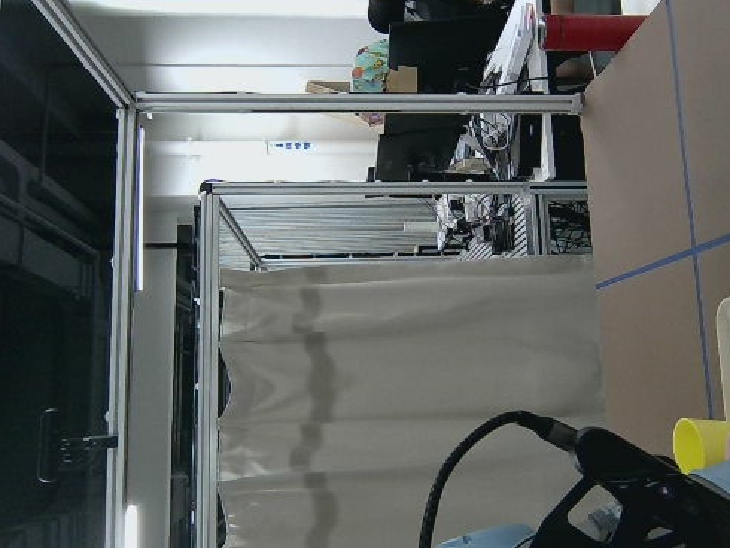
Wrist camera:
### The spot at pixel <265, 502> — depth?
187.3 cm

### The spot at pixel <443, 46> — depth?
217.2 cm

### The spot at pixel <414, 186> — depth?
213.7 cm

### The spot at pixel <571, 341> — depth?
193.3 cm

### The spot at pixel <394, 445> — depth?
189.2 cm

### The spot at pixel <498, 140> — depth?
232.7 cm

